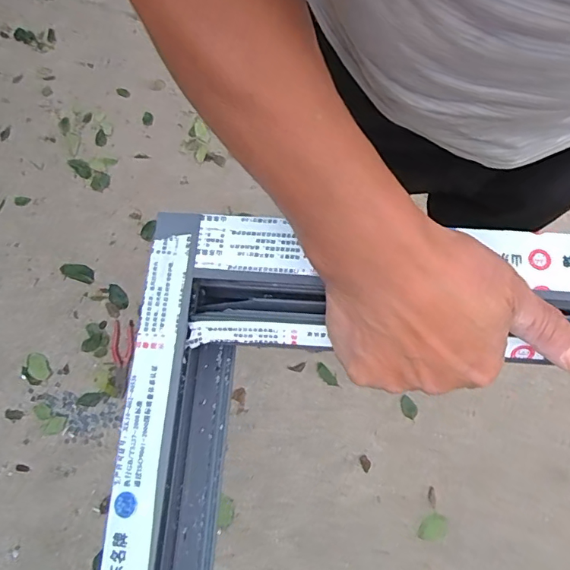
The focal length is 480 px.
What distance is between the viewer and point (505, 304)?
0.819 feet

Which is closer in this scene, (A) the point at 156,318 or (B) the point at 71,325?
(A) the point at 156,318

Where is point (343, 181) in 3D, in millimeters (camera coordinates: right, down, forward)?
(27, -48, 221)

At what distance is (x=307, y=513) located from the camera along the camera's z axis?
3.568 feet

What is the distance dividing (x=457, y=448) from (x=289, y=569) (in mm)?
469

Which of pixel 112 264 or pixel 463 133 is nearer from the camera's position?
pixel 463 133

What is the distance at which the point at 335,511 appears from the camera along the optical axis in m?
1.097

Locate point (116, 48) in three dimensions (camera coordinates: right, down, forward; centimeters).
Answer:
(-53.6, -75.4, 151.4)

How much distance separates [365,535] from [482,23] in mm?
1108

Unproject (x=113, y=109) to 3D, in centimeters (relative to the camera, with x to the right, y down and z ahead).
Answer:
(-52.8, -54.2, 146.6)

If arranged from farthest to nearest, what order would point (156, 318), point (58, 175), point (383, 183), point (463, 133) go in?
point (58, 175) > point (463, 133) > point (156, 318) > point (383, 183)

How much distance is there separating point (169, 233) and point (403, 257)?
15.4 cm

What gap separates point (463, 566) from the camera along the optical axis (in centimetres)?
107.8

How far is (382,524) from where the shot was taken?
109.3 cm

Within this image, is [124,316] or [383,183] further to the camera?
[124,316]

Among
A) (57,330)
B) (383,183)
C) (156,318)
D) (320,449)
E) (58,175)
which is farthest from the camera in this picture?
(58,175)

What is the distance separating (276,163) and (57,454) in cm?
116.4

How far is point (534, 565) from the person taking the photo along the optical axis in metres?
1.083

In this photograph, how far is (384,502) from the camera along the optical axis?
110.3cm

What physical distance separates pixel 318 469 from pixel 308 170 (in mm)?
1022

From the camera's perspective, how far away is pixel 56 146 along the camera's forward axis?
141.8cm

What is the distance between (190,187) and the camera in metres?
1.365

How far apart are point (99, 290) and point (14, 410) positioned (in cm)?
35.7
